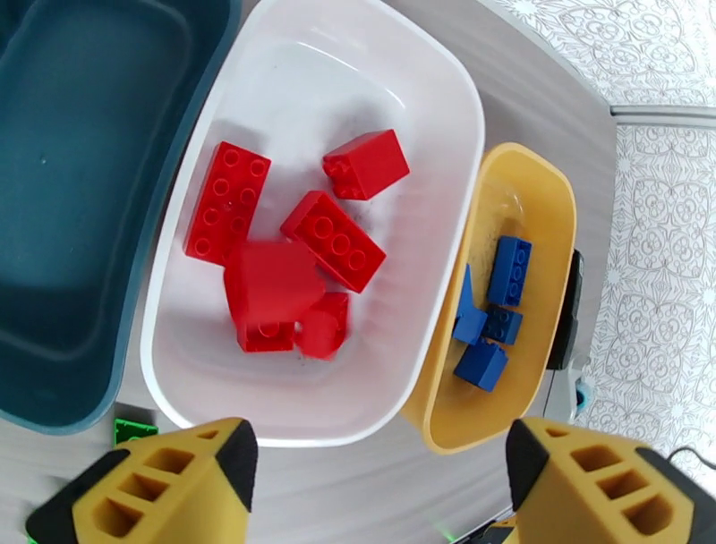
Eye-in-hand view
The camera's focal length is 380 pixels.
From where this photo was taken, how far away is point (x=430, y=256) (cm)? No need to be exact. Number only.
23
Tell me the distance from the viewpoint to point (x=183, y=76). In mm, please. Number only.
169
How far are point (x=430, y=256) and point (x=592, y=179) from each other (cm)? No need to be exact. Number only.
39
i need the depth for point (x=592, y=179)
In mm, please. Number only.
467
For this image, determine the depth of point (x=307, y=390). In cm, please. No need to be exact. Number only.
25
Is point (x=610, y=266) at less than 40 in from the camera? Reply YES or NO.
YES
